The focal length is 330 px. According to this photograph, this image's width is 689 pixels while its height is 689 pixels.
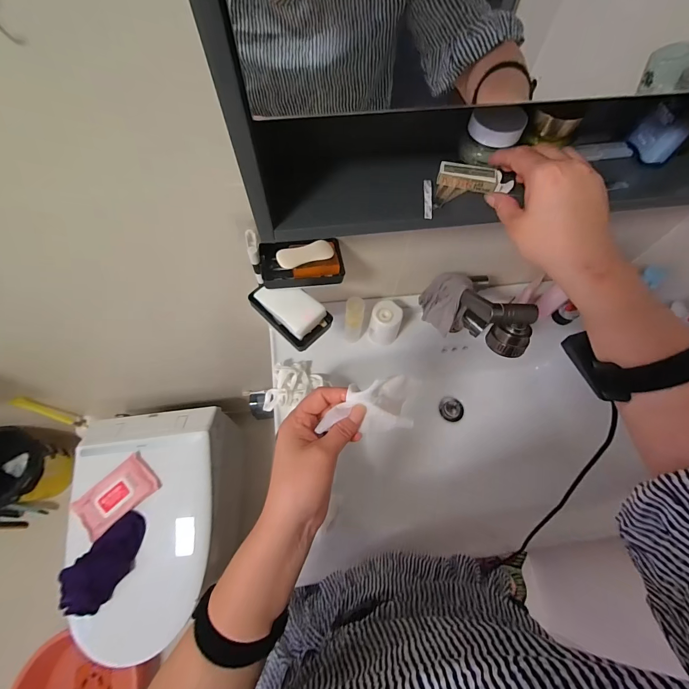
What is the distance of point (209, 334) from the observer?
1562 mm

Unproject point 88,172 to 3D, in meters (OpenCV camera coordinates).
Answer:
(-0.788, -0.530, 1.015)

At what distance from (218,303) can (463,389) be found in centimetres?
118.8

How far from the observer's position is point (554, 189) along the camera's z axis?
0.271 metres

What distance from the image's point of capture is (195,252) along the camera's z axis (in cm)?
140.0

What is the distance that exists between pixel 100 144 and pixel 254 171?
111.2cm

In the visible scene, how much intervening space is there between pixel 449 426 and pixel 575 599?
36.00 inches

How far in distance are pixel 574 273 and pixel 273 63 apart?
23.13 inches

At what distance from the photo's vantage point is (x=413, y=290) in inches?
28.41

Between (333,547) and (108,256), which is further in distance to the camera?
(108,256)

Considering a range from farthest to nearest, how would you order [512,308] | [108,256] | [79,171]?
[108,256], [79,171], [512,308]

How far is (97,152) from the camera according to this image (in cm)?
101.8

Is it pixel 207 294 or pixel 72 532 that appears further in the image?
pixel 207 294

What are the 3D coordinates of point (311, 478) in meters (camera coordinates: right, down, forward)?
(-0.027, 0.112, 0.274)

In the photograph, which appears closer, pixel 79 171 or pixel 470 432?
pixel 470 432

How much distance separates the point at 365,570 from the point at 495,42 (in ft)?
2.470

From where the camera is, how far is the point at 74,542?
884 mm

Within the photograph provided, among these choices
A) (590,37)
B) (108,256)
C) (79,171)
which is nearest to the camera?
(590,37)

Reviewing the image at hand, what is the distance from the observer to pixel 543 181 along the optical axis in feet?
0.906

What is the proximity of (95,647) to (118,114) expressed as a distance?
1490 millimetres

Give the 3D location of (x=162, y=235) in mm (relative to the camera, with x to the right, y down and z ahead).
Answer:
(-703, -423, 1275)

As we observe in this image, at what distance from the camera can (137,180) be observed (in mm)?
1150

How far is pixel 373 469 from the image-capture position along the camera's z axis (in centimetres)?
73.3
